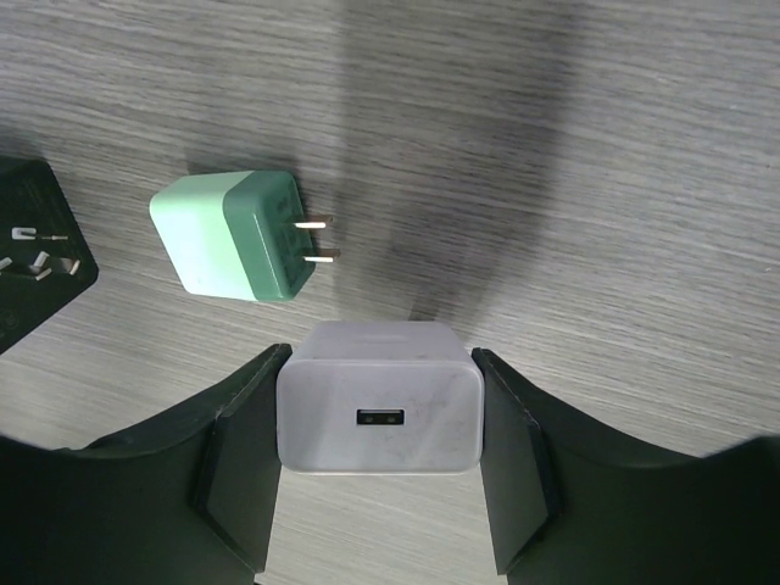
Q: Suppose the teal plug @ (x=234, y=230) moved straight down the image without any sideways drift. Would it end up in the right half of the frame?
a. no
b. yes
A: a
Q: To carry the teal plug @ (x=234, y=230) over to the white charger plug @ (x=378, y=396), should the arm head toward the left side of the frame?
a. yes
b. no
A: b
